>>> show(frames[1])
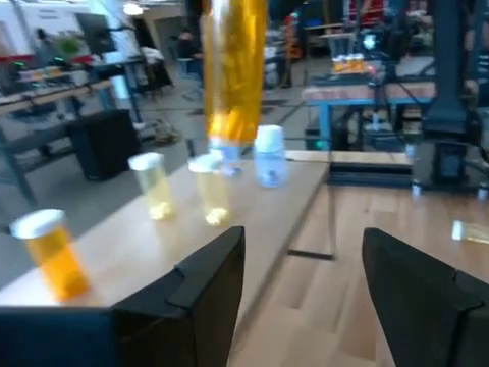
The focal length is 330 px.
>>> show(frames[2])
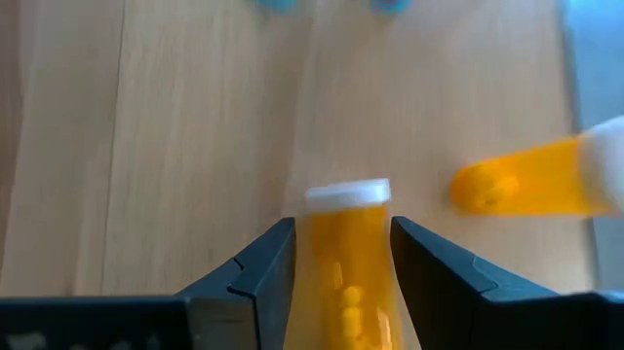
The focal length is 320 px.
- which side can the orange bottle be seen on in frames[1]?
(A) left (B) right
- A
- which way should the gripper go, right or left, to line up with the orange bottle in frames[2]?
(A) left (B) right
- B
